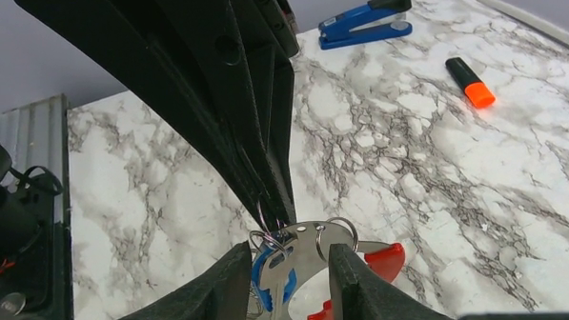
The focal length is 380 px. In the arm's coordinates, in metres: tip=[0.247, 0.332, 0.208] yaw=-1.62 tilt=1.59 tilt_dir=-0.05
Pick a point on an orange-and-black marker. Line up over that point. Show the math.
Orange-and-black marker: at (475, 90)
Spot straight below the gripper: (296, 282)
Gap right in the image ≈ 0.215 m
Gap up in the image ≈ 0.331 m
Image right, in the arm's axes = (cos(yaw), sin(yaw)) = (cos(-1.62), sin(-1.62)) = (-0.049, -0.999)
Image up, in the arm's axes = (-sin(yaw), cos(yaw)) = (0.999, -0.049)
Move = gap right × image right + gap up × image up = 0.215 × (-0.049, -0.999) + 0.331 × (0.999, -0.049) = (0.320, -0.231) m
Goal = tip + move = (0.247, 0.332) + (0.320, -0.231) = (0.567, 0.101) m
Length of the move = √(0.320² + (-0.231)²) = 0.395 m
Lined up before moving (within 0.02 m)? 0.395 ≥ 0.02, so no
